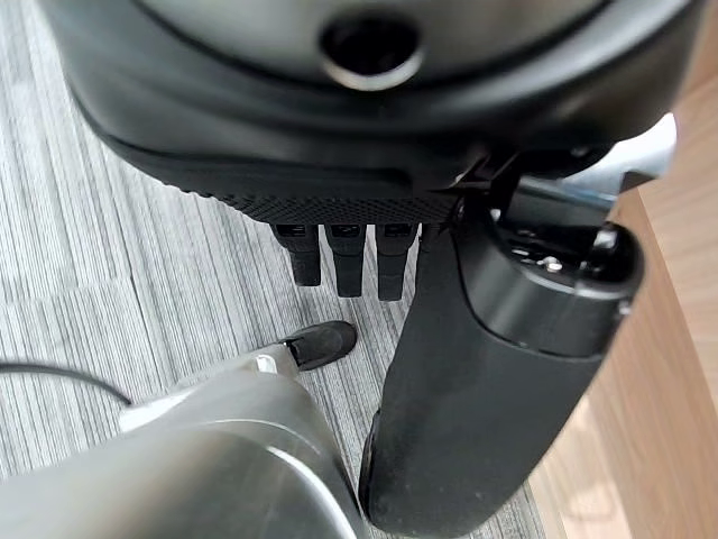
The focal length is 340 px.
Does the camera see pixel x=300, y=495 at a greater distance than pixel x=149, y=495?
Options: Yes | No
Answer: Yes
Does the camera see pixel x=579, y=478 at a greater distance than pixel x=130, y=487?
Options: No | Yes
Answer: Yes
What's the distance from my viewpoint to pixel x=426, y=186?
Options: 90mm | 61mm | 41mm
Answer: 61mm
Estimate depth: pixel x=461, y=398.
Options: 30mm | 62mm | 261mm | 127mm
Answer: 62mm
